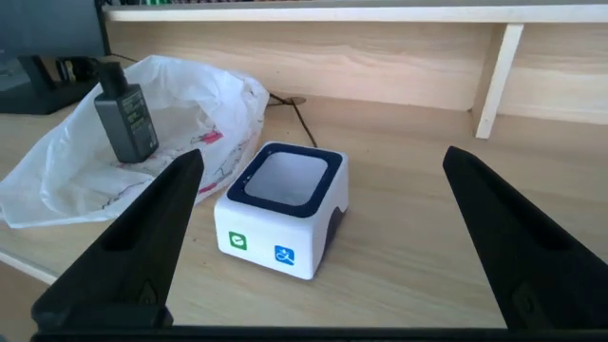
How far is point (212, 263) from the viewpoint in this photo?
0.30m

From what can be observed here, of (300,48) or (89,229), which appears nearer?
(89,229)

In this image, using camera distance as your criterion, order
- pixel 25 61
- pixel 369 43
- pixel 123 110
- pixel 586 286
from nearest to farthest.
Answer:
pixel 586 286 < pixel 123 110 < pixel 369 43 < pixel 25 61

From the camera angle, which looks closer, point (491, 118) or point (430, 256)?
point (430, 256)

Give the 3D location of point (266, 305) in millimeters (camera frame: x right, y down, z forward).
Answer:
(-32, 115, 263)

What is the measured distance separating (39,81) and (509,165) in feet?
3.37

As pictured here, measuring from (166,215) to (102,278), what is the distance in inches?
1.02

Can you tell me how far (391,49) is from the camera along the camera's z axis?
577 millimetres

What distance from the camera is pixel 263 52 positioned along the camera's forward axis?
0.69 m

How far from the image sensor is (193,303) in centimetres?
26.8

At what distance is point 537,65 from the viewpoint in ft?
1.62

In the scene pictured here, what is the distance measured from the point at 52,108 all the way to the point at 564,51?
99.4cm

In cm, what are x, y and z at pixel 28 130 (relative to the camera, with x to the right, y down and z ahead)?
(-55.5, -7.9, 62.5)

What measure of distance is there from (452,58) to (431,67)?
37 millimetres

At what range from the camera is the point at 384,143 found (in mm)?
484

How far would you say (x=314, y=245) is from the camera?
25.7 centimetres

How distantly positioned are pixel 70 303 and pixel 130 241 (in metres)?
0.02

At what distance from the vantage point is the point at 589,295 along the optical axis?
67 mm

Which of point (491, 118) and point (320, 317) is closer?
point (320, 317)

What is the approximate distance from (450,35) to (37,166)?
63.7 cm

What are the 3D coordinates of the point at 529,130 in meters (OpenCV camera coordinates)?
(0.358, -0.062, 0.494)

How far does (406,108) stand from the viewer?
23.33 inches

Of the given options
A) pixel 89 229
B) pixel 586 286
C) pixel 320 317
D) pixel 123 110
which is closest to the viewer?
pixel 586 286
